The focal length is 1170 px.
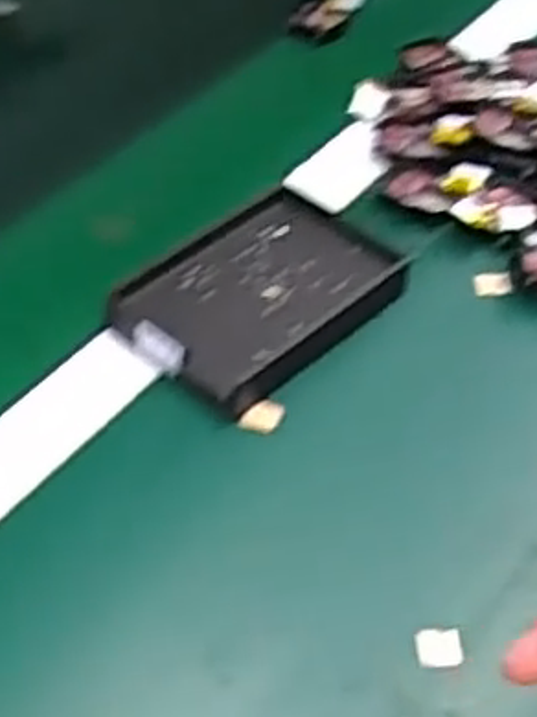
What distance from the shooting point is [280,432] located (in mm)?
552

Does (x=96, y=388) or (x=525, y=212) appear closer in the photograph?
(x=96, y=388)

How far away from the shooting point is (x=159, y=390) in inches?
21.94

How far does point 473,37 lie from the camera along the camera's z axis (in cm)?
82.5

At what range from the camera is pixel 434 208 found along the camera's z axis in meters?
0.673

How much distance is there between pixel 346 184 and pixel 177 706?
0.352 m

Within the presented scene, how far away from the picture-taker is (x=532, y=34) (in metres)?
0.835

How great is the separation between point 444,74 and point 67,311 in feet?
0.965

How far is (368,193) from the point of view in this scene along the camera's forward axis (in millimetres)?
686

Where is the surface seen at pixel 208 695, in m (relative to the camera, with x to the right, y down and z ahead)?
(-0.023, 0.133, 0.450)

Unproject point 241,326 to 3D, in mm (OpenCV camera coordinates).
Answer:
(-13, -15, 575)

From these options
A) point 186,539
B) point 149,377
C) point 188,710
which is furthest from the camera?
point 149,377

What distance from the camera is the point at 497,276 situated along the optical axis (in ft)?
2.101

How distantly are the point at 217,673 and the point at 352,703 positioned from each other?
2.14 inches

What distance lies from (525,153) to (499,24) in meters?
0.179

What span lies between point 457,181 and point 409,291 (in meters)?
0.095

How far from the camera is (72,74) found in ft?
4.910

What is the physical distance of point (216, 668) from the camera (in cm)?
46.1

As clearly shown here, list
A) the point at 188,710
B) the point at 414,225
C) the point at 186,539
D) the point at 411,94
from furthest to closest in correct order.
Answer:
the point at 411,94, the point at 414,225, the point at 186,539, the point at 188,710

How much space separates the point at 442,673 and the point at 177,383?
0.186 metres

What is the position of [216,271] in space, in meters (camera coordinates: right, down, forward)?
(-0.027, -0.044, 0.608)

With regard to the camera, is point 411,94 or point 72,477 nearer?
point 72,477

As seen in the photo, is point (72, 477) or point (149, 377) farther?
point (149, 377)
